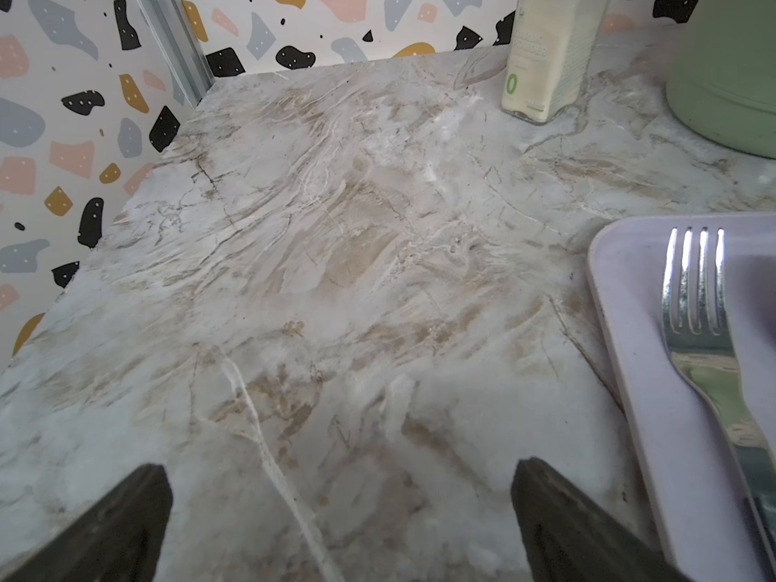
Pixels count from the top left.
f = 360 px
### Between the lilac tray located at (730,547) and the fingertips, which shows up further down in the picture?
the lilac tray located at (730,547)

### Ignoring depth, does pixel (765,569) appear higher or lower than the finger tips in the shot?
lower

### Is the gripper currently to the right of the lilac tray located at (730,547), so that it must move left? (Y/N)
N

